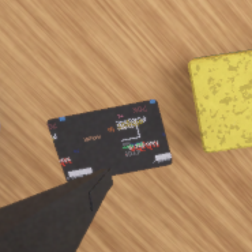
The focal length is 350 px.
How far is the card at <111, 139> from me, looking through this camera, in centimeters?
28.6 centimeters, roughly.
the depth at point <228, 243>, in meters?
Around 0.285 meters.
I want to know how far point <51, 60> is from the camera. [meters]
The camera is 0.282 meters from point <51, 60>.
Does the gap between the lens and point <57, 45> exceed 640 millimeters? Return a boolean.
false
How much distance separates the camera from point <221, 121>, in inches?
Close to 9.1 inches.
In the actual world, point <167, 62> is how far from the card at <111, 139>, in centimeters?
It comes to 7.5 centimeters.
